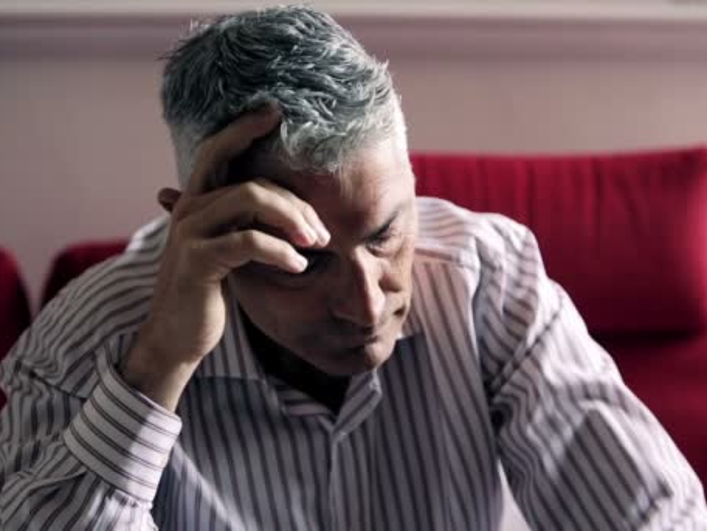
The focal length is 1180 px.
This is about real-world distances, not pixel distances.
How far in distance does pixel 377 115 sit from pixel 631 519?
47 centimetres

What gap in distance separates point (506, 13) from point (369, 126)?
901mm

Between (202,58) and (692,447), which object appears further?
(692,447)

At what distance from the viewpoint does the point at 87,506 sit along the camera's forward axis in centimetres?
109

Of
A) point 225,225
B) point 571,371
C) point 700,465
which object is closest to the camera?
point 225,225

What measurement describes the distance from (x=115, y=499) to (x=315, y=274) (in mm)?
280

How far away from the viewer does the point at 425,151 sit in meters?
1.96

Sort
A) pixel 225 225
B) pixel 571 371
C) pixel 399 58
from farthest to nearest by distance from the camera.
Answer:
pixel 399 58 → pixel 571 371 → pixel 225 225

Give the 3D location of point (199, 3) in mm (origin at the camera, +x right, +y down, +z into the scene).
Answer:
(-241, -408, 1840)

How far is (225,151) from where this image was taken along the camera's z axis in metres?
1.02

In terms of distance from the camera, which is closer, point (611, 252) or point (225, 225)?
point (225, 225)

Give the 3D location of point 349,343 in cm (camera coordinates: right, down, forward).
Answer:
(0, 7, 112)

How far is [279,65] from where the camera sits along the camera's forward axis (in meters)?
1.02

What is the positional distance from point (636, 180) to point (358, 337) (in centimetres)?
69

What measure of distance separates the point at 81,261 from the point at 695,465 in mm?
895

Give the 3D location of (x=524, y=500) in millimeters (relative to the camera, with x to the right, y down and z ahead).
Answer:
(183, 251, 1254)

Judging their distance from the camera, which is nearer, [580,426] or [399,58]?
[580,426]

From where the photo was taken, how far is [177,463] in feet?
4.03

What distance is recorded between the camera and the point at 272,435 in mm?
1259

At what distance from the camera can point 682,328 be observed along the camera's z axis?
5.36 feet

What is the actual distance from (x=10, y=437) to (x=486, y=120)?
1.02m

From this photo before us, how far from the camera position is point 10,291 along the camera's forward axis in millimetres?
1677

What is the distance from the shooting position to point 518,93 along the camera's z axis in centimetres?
195
